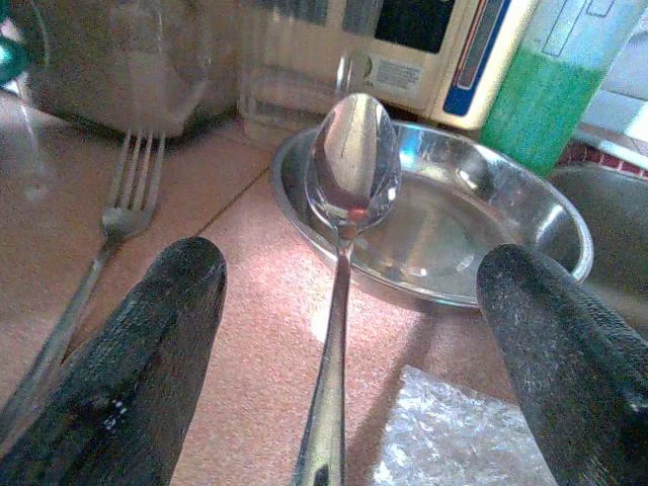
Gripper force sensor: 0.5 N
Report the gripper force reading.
0.5 N

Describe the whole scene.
A metal spoon rests with its head on the rim of a shallow silver bowl, on a pinkish-tan countertop, with a fork lying to the left. Behind them are a cream-coloured object, clear containers and a container of something green. Two dark gripper fingers reach in from the bottom, and a flat silvery-grey piece lies near the right one.

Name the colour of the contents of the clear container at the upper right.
Green

What is the direct line distance between the spoon located at (349,181) and the spot at pixel (405,15)?
17.1 cm

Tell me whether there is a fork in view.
Yes, there is.

